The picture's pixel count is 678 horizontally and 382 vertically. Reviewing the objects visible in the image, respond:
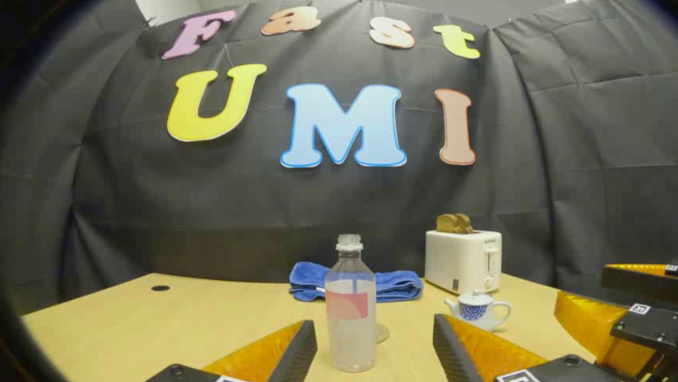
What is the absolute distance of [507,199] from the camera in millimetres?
733

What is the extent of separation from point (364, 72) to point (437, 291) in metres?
0.823

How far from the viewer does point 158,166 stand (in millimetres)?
740

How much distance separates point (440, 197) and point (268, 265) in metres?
0.573

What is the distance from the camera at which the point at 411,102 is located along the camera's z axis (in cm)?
77.8

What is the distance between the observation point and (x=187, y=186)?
0.720 metres

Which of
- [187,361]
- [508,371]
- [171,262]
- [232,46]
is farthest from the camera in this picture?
[232,46]

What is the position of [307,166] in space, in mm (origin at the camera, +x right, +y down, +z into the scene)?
(-92, -79, 716)

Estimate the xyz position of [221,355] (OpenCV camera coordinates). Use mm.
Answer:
(-195, 278, 277)

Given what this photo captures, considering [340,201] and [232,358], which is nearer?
[232,358]

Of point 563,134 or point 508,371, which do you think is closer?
point 508,371

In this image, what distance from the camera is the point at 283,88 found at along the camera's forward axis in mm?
770

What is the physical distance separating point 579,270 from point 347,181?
824 millimetres

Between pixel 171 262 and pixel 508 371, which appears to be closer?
pixel 508 371

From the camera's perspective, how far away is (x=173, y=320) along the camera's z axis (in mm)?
368

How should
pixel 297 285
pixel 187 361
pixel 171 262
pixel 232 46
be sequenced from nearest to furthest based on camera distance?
pixel 187 361
pixel 297 285
pixel 171 262
pixel 232 46

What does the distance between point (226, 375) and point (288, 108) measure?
78.8 cm

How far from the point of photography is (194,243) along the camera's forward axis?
69.5 cm

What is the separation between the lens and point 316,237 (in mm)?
689

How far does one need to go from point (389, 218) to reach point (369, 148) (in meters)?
0.237

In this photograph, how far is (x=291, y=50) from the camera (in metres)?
0.802

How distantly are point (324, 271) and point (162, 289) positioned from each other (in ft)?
1.637

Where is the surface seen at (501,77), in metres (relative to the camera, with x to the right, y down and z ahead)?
(0.671, -0.581, 0.812)
